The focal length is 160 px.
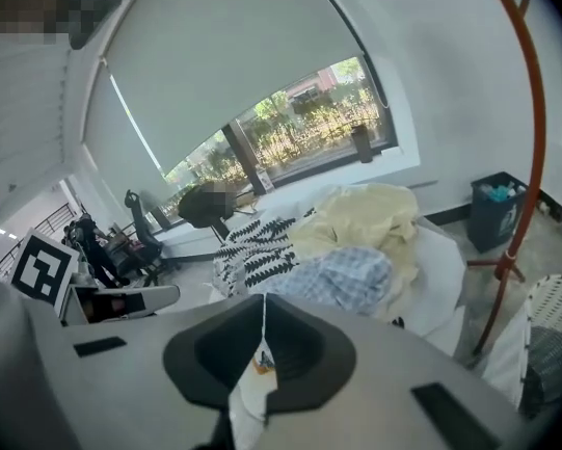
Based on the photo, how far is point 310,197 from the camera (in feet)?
2.173

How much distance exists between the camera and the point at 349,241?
1.240ft

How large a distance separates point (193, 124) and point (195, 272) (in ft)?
4.253

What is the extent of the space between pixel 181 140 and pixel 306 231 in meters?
1.109

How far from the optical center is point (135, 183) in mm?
1331

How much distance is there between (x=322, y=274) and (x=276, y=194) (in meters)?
0.731

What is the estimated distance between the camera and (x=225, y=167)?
1.167 m

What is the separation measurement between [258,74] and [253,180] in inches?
25.07

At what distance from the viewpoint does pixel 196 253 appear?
140.3 centimetres

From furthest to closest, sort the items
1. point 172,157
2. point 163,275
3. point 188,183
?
point 163,275
point 188,183
point 172,157

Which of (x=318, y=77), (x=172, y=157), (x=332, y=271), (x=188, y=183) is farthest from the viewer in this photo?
(x=188, y=183)

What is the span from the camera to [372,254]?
0.302 m

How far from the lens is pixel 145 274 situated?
1458 millimetres

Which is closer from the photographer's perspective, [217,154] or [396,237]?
[396,237]

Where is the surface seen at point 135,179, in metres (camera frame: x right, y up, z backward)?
(-1.626, 0.506, -1.291)

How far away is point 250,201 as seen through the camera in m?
1.061

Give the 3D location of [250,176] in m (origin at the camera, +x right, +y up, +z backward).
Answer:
(-0.201, 0.332, -1.017)

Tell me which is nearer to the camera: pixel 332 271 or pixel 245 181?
pixel 332 271

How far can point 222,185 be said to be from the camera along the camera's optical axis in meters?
1.257

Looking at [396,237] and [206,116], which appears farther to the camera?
[206,116]

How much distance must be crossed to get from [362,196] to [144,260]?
2.086 m

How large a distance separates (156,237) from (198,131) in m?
1.694

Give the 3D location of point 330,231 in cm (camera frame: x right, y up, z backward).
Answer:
(13.9, -1.8, -43.1)
